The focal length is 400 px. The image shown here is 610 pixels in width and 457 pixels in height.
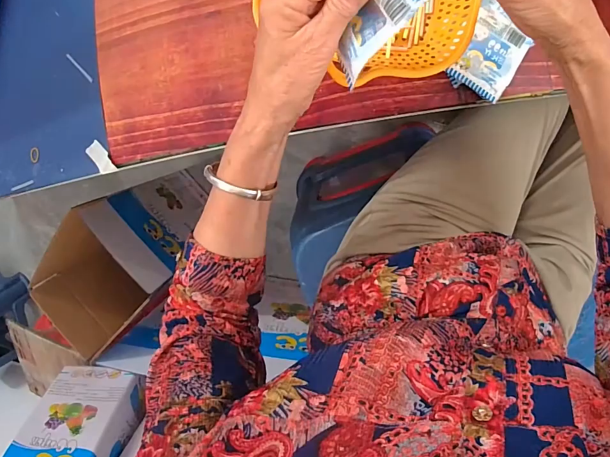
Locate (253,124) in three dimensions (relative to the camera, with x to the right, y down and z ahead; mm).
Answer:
(-37, -71, 267)

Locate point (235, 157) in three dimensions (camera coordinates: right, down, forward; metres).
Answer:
(-0.051, -0.051, 0.286)

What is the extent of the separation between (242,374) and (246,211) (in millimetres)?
131

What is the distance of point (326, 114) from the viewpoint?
393 mm

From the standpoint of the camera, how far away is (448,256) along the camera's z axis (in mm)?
404

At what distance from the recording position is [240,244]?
1.072 feet

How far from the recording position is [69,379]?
29.89 inches

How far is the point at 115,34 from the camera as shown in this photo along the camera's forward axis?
0.40 metres

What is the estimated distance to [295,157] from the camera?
3.500 ft

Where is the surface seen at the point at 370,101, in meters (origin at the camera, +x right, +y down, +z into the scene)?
(0.065, -0.129, 0.384)

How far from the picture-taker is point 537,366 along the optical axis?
0.752 feet

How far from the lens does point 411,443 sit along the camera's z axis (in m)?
0.19

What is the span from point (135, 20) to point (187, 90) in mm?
113

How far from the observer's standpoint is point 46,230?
129.7cm
